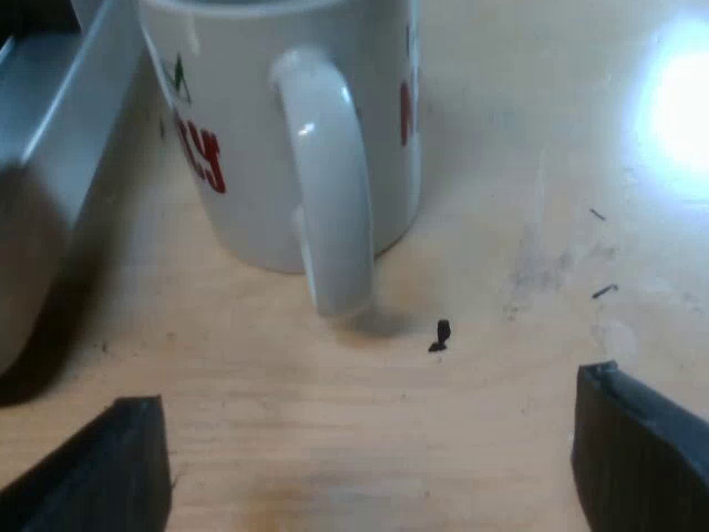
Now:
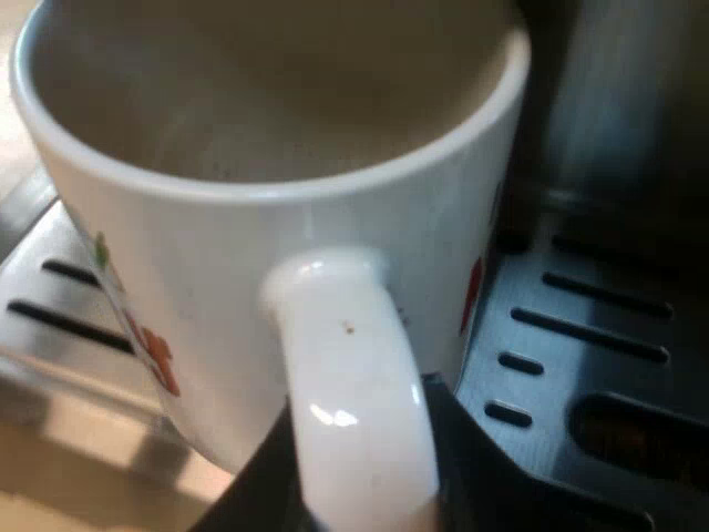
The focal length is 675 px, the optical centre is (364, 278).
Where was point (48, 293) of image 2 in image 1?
out of view
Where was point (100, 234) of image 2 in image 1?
moved
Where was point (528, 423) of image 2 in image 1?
out of view
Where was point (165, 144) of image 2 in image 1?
out of view
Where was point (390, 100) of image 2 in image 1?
out of view
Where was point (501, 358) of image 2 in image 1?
out of view
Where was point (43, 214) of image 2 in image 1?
out of view
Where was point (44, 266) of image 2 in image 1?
out of view
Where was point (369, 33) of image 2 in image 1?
out of view
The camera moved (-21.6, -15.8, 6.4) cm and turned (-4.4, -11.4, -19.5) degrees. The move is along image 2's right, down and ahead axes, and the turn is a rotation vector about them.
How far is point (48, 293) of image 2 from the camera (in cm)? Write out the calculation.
Same point in image 1: out of view, so can't triangulate
Estimated depth: about 19.9 cm
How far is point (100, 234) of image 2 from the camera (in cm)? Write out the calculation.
Same point in image 1: it moved, so can't triangulate
Estimated depth: about 10.6 cm
